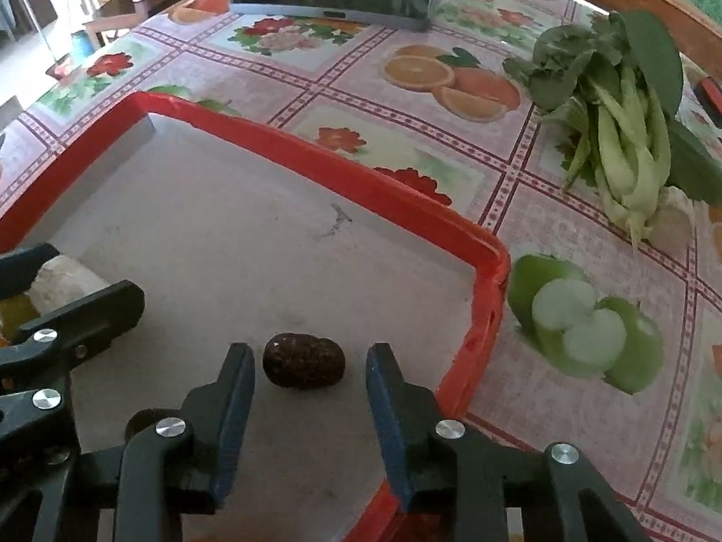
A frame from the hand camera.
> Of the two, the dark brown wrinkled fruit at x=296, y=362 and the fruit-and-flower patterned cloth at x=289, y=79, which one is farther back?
the fruit-and-flower patterned cloth
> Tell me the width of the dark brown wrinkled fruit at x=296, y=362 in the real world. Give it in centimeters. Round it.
2cm
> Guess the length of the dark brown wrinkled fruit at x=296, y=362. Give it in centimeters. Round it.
3cm
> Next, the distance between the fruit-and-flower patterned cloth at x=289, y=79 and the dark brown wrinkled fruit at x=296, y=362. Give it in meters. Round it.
0.17m
